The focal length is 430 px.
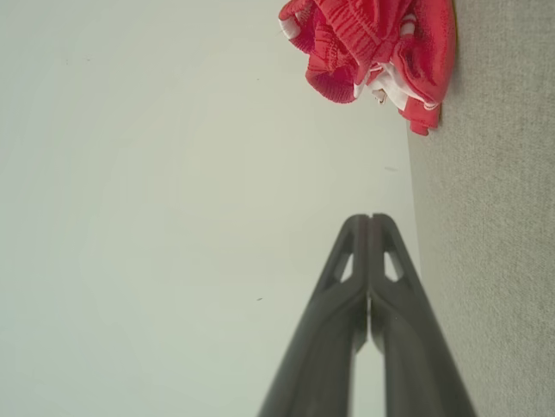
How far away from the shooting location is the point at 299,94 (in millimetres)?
548

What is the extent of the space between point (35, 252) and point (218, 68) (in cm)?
38.2

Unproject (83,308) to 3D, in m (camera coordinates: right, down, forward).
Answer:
(-0.282, 0.148, 0.730)

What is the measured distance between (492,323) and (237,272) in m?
0.499

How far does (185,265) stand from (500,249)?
1.809ft

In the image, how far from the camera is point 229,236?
2.139 feet

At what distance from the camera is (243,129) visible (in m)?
0.576

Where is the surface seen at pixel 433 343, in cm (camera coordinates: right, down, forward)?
(2.5, 2.2, 6.7)

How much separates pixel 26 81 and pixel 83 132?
3.30 inches

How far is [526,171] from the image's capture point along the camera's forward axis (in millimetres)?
148

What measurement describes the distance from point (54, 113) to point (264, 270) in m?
0.342

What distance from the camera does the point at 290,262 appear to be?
666 mm

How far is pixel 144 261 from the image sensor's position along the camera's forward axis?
0.683 meters

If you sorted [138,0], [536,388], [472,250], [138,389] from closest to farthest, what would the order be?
[536,388], [472,250], [138,0], [138,389]

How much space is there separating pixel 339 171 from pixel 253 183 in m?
0.119

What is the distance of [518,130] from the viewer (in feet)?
0.485

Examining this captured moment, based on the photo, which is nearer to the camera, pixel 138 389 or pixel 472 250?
pixel 472 250

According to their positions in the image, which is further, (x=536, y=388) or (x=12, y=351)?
(x=12, y=351)

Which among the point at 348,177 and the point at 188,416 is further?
the point at 188,416

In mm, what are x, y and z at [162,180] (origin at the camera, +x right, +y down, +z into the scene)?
(-149, -38, 620)

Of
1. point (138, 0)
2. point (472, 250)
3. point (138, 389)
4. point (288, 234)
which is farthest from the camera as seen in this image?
point (138, 389)

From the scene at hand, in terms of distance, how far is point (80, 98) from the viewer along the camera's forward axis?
0.582 m

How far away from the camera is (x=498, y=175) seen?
0.173m
